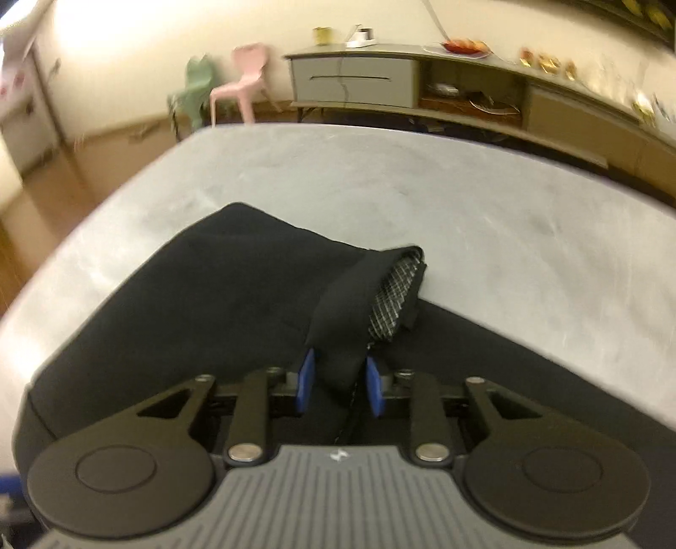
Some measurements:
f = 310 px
Q: I want to know how far point (469, 42) is from the camera. Measure in cm. Roughly is fine. Spell it out.
A: One hundred four centimetres
Q: What distance is point (401, 70) from the camera at? Measure in cm. Roughly is fine. Spell it out.
A: One hundred twelve centimetres
Q: Let me know the depth of point (448, 52). Measure in cm. Roughly is fine. Spell it out.
A: One hundred eleven centimetres
Q: Tell me how far into the scene point (491, 175) sits, measured from the camera. Measure in cm. Roughly is fine. Spell it out.
A: Twenty-one centimetres
Q: Point (401, 70) from point (84, 239), distance? Measure in cm. Roughly is fine. Spell it out.
A: One hundred thirty-five centimetres
Q: What depth would a depth sensor at the camera report for point (492, 57)? Measure in cm. Roughly is fine. Spell it out.
A: One hundred eight centimetres
Q: Where along the depth axis is point (208, 118), counting from the camera? Measure in cm. Roughly is fine. Spell it out.
A: One hundred ninety-four centimetres
Q: Tell me the distance between the camera and point (84, 239). Measure in cm. Roughly is fine. Spell it out.
A: Twenty-three centimetres
